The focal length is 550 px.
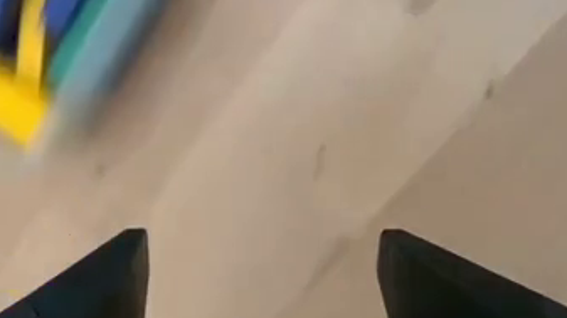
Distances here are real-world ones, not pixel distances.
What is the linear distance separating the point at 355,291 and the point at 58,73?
0.180 m

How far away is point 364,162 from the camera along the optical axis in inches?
10.69

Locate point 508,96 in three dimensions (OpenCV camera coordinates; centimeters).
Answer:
(10.1, -2.8, 26.2)

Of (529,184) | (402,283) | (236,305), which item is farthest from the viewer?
(236,305)

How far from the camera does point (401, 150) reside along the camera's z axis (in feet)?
0.883

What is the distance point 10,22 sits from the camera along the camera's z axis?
0.810 feet

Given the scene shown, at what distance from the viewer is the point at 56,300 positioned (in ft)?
0.232

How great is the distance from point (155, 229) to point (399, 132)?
5.28 inches

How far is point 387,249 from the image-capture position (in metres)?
0.104

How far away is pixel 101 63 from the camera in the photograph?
24.2cm

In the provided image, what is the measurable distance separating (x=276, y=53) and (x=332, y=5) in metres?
0.034

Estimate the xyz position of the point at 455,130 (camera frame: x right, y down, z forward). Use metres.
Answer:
(0.078, -0.013, 0.266)

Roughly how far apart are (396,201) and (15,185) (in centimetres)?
20.6

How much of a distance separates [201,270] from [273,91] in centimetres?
10.1

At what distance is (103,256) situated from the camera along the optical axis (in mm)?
88

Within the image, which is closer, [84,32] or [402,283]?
[402,283]

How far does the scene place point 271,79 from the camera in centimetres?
27.1

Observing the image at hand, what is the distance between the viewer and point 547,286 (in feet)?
0.883

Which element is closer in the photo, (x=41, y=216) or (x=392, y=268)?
(x=392, y=268)

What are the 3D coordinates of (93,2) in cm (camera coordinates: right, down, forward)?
(-8.7, -7.2, 24.2)

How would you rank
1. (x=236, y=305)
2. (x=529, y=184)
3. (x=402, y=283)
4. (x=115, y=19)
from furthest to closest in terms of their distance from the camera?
1. (x=236, y=305)
2. (x=529, y=184)
3. (x=115, y=19)
4. (x=402, y=283)

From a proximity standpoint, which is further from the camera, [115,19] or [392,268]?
[115,19]

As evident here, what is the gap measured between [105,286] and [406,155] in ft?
0.691
